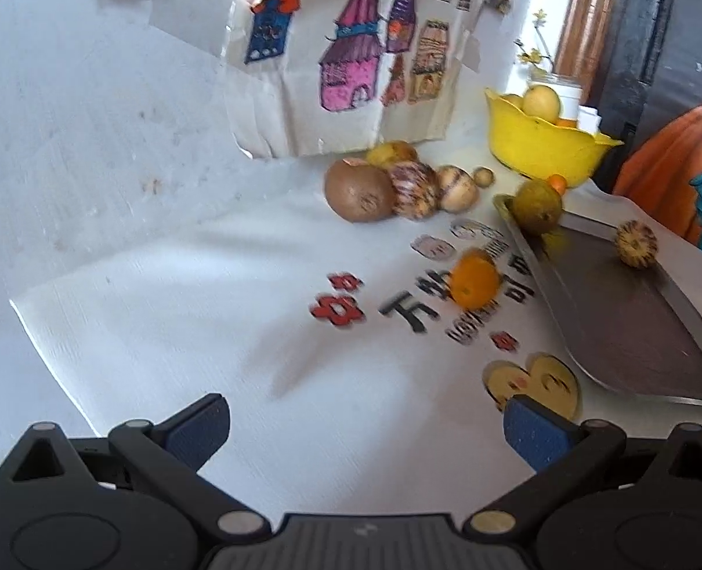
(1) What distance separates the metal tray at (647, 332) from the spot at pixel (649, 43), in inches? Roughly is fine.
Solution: 29 inches
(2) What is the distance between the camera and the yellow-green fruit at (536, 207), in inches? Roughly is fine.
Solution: 15 inches
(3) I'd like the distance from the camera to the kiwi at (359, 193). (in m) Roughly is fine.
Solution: 0.33 meters
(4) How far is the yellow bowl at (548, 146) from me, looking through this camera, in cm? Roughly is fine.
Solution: 51 centimeters
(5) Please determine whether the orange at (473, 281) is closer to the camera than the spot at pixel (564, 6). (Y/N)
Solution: Y
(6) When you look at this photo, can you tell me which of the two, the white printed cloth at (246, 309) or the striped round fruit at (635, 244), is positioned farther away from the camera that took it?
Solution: the striped round fruit
